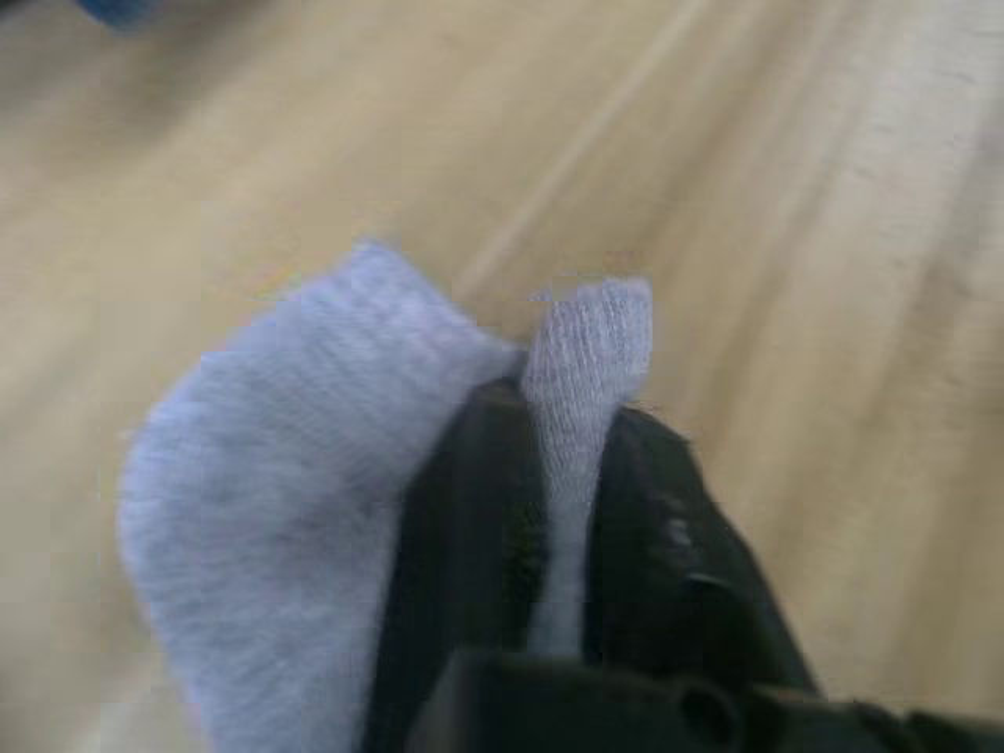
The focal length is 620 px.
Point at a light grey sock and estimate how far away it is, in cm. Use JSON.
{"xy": [270, 469], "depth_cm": 7.9}
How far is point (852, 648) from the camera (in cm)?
9.7
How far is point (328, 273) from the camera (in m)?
0.09
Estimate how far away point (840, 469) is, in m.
0.11
